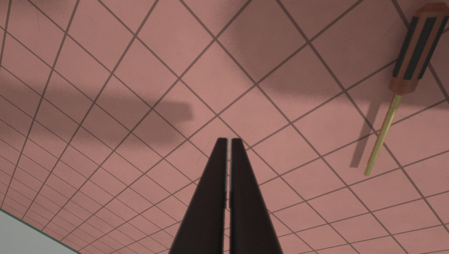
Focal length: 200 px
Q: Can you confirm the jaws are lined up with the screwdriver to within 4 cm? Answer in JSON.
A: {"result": false}
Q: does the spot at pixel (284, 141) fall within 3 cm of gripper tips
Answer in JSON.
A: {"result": false}
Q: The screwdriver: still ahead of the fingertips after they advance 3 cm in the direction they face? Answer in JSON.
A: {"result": false}
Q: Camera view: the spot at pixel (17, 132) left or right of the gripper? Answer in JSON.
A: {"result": "left"}
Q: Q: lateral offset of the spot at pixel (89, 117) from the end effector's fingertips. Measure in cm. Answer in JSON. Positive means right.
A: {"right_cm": -12.7}
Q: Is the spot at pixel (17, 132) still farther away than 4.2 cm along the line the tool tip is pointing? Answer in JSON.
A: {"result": true}
